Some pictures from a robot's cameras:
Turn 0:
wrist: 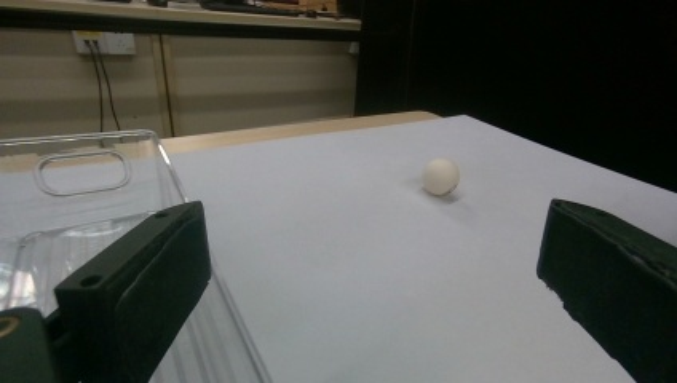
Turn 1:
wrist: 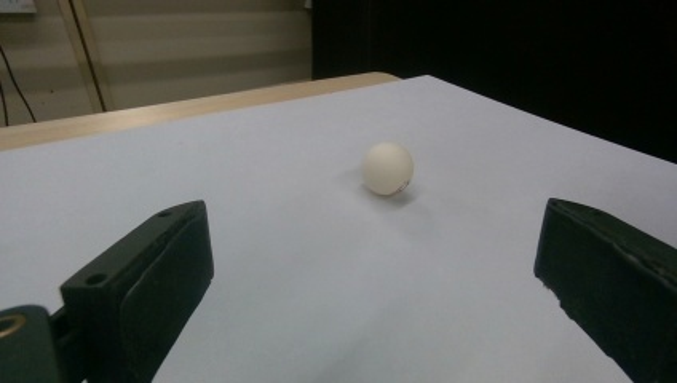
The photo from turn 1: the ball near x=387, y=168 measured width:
3.7cm
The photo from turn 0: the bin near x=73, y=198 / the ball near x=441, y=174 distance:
32.3cm
